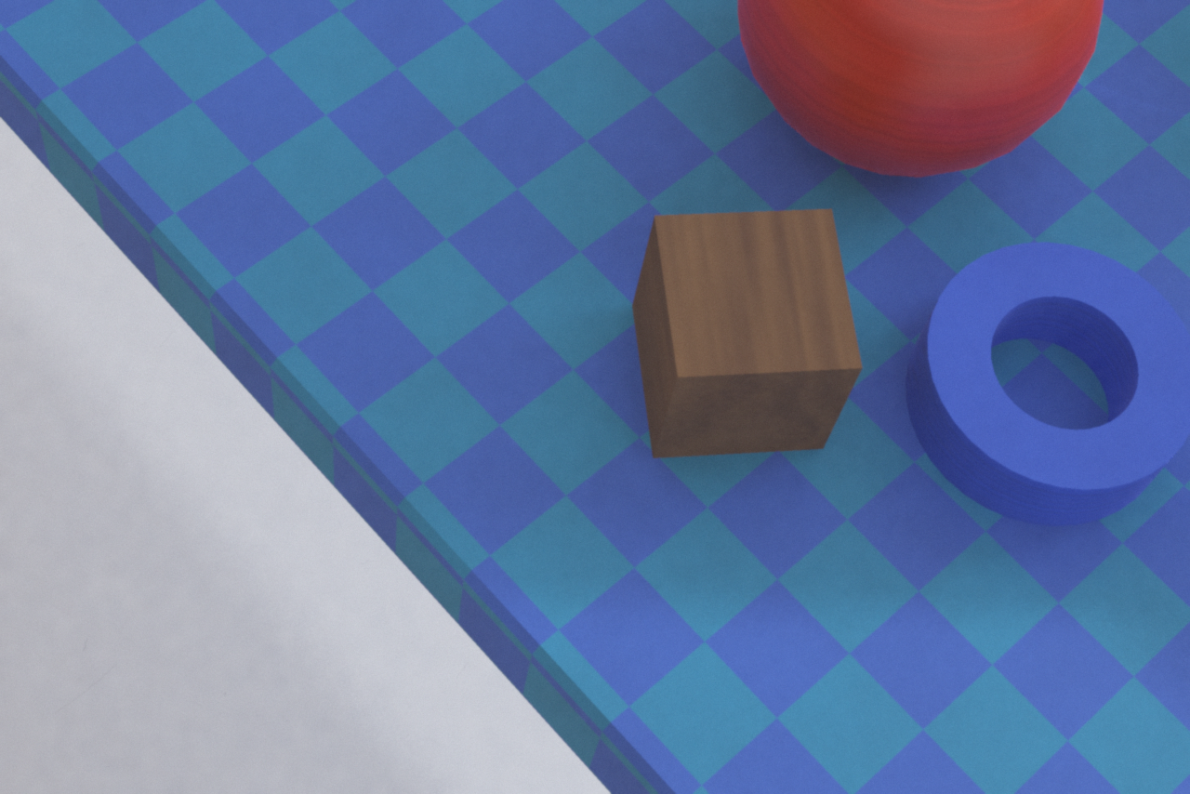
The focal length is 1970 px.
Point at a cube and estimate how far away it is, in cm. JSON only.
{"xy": [744, 332], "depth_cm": 39.0}
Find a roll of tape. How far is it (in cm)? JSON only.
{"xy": [1078, 322], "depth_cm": 43.0}
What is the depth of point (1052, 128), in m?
0.47
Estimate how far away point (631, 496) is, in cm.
41.2
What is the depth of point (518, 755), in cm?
117.5
